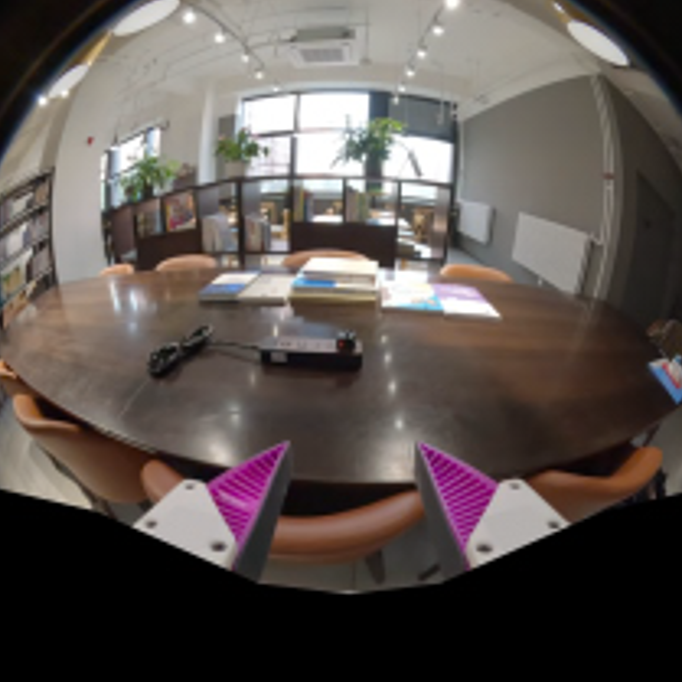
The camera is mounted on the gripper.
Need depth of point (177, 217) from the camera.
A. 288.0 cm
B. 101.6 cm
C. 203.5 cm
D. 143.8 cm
C
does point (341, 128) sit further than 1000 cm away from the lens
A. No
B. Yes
A
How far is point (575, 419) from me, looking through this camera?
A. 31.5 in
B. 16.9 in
B
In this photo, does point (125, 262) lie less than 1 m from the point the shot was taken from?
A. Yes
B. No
B
